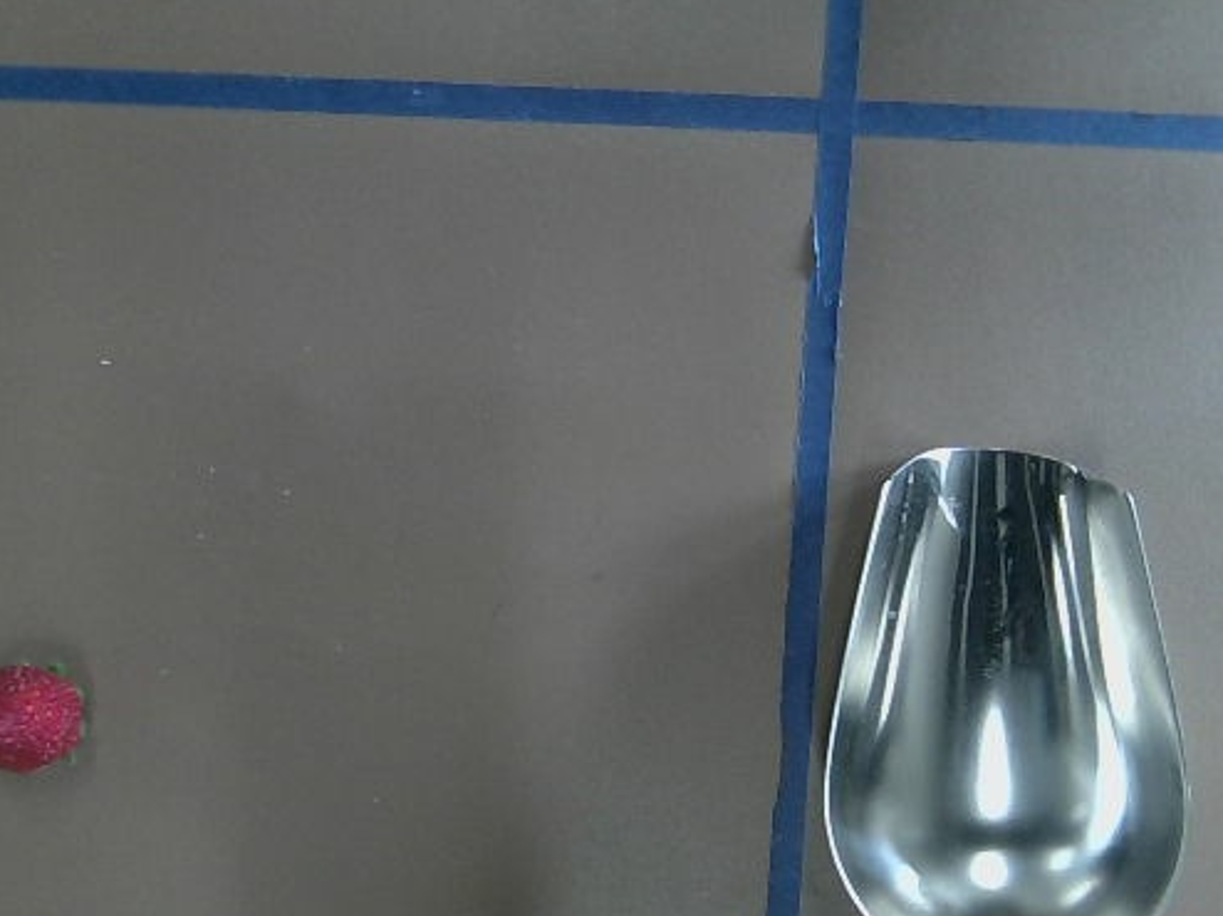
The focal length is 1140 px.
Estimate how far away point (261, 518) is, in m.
0.345
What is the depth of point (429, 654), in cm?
34.7
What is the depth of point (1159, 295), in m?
0.332
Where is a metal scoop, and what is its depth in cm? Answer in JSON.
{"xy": [1003, 763], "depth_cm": 31.8}
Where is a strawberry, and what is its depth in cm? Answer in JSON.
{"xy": [25, 709], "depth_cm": 33.0}
